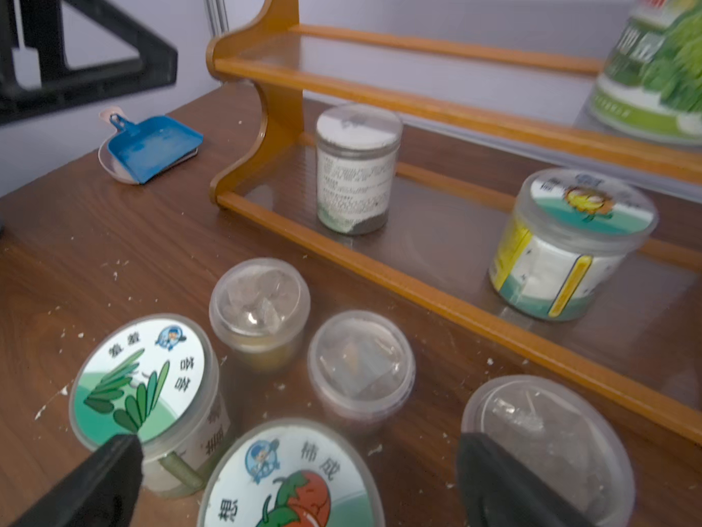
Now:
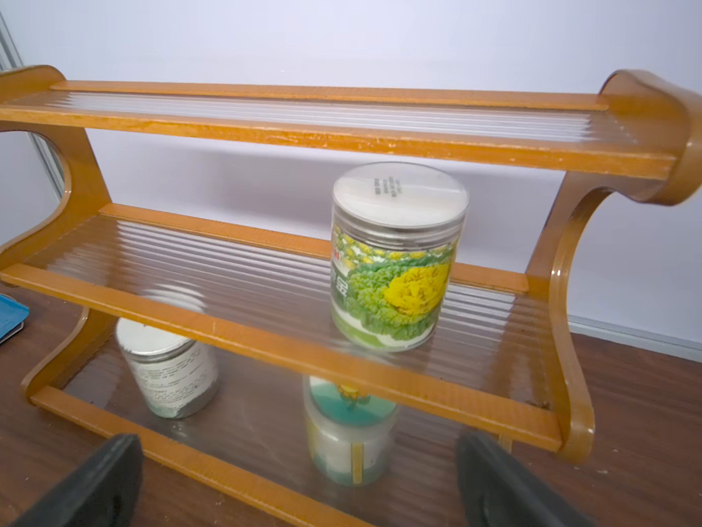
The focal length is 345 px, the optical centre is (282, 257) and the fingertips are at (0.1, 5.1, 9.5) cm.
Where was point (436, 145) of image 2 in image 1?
out of view
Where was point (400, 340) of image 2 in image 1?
out of view
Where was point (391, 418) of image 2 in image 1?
[641, 236]
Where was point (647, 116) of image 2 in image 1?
out of view
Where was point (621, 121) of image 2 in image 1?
out of view
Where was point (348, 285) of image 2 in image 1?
[665, 41]
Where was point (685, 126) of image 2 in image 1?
out of view
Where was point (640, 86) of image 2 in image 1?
out of view
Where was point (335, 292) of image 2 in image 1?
[623, 66]
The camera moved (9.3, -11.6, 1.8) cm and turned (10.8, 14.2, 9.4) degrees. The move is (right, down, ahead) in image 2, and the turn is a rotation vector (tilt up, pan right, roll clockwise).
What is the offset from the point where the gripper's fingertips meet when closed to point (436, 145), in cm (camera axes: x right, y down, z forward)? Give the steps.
In image 1: out of view, so can't triangulate
Depth by eye ≈ 17.2 cm
Right of the camera ≈ 7.7 cm
Down from the camera ≈ -5.3 cm
From the fingertips = (right, down, depth) - fingertips = (7.7, -5.3, 17.2) - (0.1, 5.1, 9.5) = (7.6, -10.4, 7.7) cm
Would closing now pinch that exact spot? no
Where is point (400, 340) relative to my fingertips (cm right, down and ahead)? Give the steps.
In image 1: out of view, so can't triangulate
Depth by eye ≈ 24.2 cm
Right of the camera ≈ 8.3 cm
Down from the camera ≈ 5.4 cm
From the fingertips = (right, down, depth) - fingertips = (8.3, 5.4, 24.2) - (0.1, 5.1, 9.5) = (8.2, 0.3, 14.7) cm
Would closing now pinch that exact spot? no
